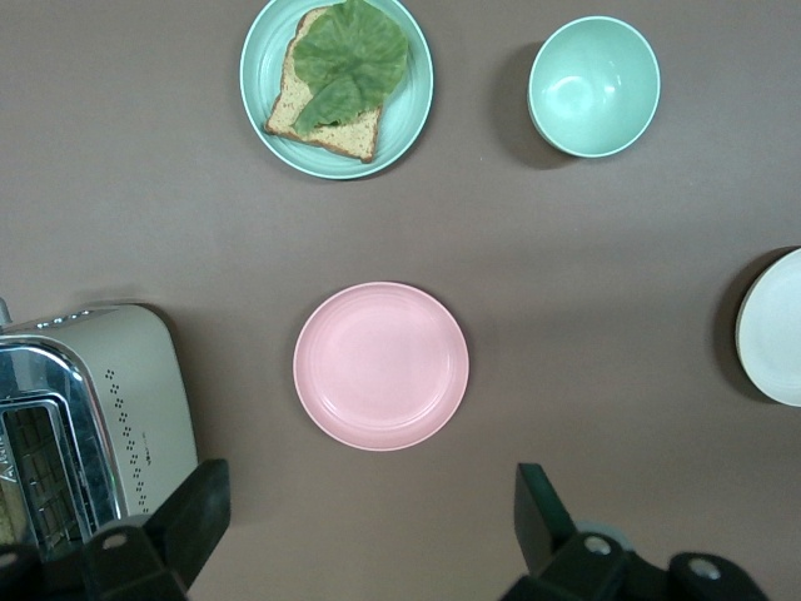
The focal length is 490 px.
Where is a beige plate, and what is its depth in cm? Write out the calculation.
Location: (772, 328)
Edge pixels: (767, 267), (767, 396)
Apparent span = 396 - 267 = 129 px
Actual span ≈ 15.8 cm
Depth = focal length × actual span / apparent span = 490 × 15.8 / 129 = 60.0 cm
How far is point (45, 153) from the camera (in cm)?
51.3
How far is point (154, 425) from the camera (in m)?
0.467
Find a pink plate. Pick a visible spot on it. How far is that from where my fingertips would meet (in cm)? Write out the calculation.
Where the fingertips would meet: at (373, 489), depth ≈ 16.4 cm
Pink plate: at (382, 366), depth ≈ 56.9 cm
Ahead = object depth - fingertip depth = 56.9 - 16.4 = 40.5 cm
Right of the fingertips ≈ -1.5 cm
Down from the fingertips ≈ 0.8 cm
Distance = √(ahead² + right² + down²) = √(40.5² + (-1.5)² + 0.8²) = 40.5 cm
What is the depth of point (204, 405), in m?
0.567
